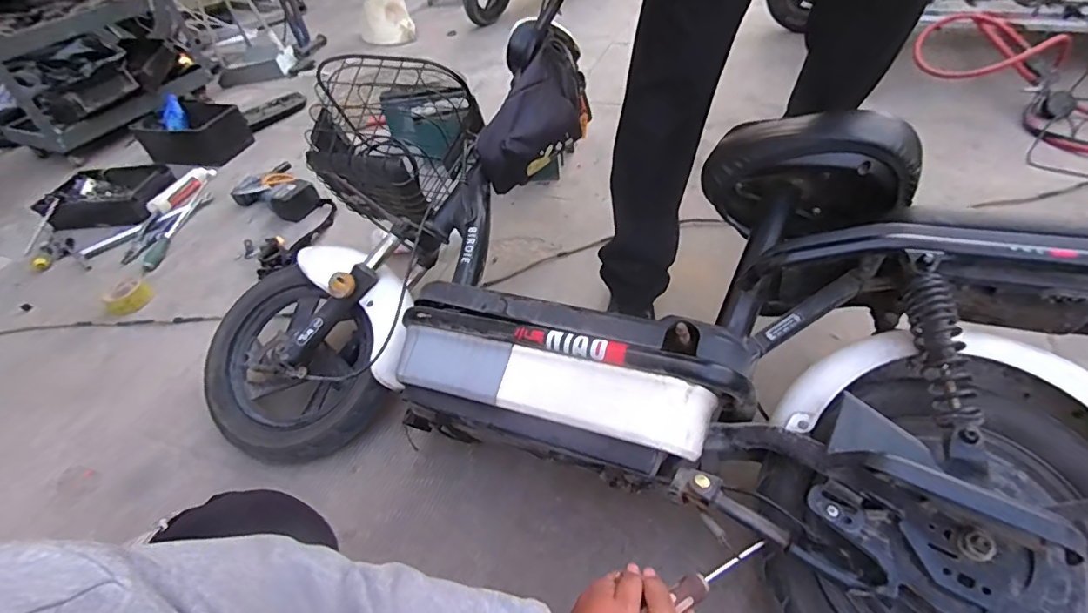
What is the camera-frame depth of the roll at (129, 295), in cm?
121.6
